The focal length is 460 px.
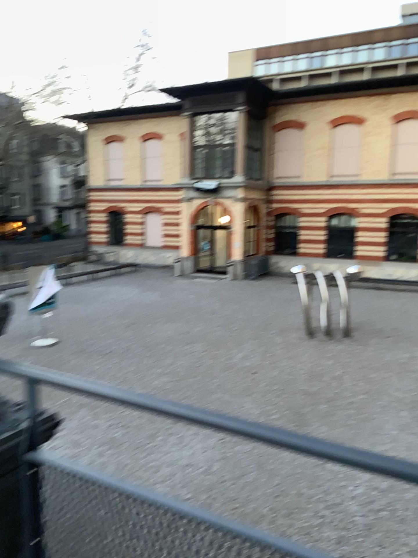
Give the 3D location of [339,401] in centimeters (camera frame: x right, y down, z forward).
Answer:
(26, 25, 90)

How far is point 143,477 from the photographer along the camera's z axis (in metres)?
1.05

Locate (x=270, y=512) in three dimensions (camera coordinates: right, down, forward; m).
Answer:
(0.12, 0.46, 0.89)

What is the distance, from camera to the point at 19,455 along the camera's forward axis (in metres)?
1.31

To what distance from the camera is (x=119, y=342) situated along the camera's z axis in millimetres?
1288

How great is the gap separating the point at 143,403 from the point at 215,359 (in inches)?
9.6

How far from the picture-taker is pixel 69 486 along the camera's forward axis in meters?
1.08

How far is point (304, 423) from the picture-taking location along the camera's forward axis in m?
0.84

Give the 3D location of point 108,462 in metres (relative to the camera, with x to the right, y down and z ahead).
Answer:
(-0.24, 0.46, 1.12)

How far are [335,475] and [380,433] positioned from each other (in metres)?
0.11

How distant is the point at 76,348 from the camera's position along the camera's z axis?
1241 mm

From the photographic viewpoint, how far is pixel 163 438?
1.01 metres

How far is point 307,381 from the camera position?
3.25 feet

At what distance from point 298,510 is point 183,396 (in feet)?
1.00

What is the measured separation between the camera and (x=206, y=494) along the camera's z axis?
973mm

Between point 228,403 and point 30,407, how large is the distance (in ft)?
2.42

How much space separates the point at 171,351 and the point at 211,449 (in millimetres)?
300
